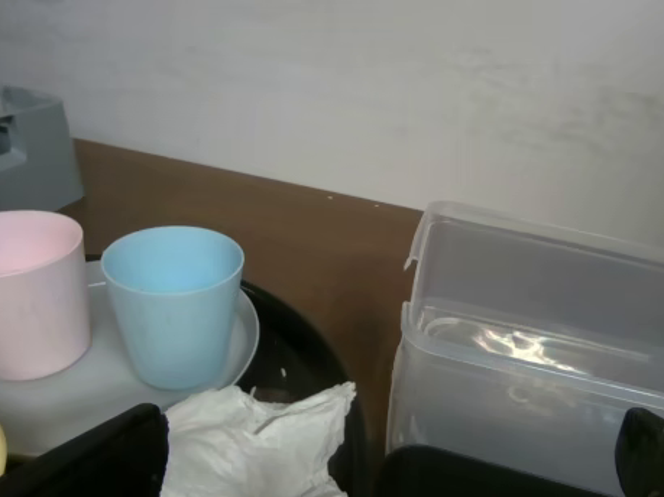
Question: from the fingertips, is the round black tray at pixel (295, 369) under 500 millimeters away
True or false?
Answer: True.

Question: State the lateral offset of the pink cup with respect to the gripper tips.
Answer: Left: 194 millimeters.

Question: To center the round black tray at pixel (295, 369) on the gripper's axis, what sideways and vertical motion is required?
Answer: Left: 68 millimeters, down: 140 millimeters.

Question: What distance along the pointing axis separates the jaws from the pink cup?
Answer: 137 millimeters.

